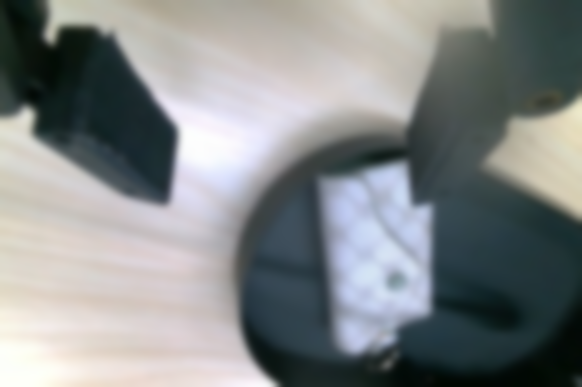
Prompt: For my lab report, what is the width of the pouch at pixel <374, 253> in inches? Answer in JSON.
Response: {"answer_in": 2.4}

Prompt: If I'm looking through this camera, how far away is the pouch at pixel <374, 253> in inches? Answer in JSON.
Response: {"answer_in": 7.4}

